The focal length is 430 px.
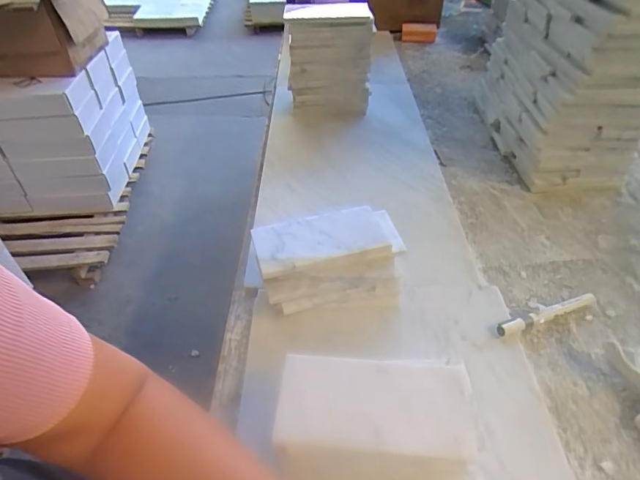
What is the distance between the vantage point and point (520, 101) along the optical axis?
719 mm

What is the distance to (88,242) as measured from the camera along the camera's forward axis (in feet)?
4.644

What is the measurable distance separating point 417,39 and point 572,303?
0.735 meters

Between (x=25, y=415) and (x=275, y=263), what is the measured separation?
0.843ft

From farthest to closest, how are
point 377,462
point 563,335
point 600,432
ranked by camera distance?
point 563,335 > point 600,432 > point 377,462

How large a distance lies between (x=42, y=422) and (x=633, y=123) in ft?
2.505

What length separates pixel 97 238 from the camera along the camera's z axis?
4.666ft

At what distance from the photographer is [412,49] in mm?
1001

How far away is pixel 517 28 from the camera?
775 millimetres

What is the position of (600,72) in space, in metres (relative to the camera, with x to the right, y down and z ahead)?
(0.374, -0.223, 0.571)

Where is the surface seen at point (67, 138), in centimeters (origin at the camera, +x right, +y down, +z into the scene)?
(-77.6, -31.1, 131.8)

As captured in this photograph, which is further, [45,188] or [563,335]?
[45,188]

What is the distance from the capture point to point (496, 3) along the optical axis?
3.671 feet

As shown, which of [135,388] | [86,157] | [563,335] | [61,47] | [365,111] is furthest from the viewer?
[86,157]

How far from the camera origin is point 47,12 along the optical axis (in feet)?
3.616

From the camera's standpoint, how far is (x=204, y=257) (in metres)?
1.551

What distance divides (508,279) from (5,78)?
1.427 meters

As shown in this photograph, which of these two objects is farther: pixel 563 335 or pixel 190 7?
pixel 190 7

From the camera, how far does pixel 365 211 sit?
0.519 metres

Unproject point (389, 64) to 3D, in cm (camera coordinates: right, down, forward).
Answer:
(13.1, -33.0, 80.4)

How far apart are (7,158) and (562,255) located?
5.059ft

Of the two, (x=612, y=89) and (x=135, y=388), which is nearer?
(x=135, y=388)

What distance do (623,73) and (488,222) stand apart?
0.843 ft
